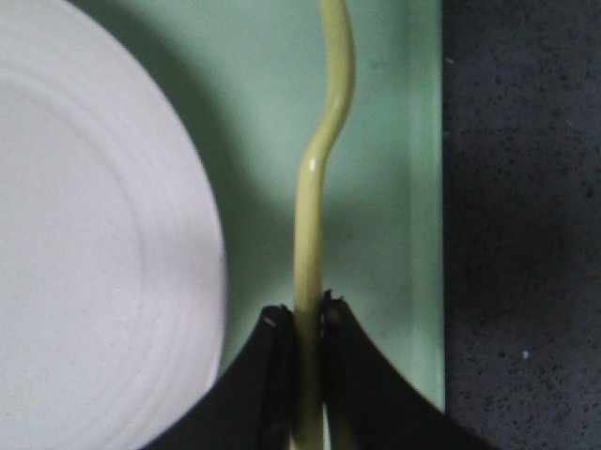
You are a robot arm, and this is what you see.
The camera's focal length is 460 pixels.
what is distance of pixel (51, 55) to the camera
0.175 m.

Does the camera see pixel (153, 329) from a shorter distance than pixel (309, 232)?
No.

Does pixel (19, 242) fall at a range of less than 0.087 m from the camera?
No.

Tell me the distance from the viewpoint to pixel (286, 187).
0.178 m.

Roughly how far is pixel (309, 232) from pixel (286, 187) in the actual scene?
0.068 m.

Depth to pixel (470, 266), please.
0.179 m.

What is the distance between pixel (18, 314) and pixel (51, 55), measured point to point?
0.102 m.

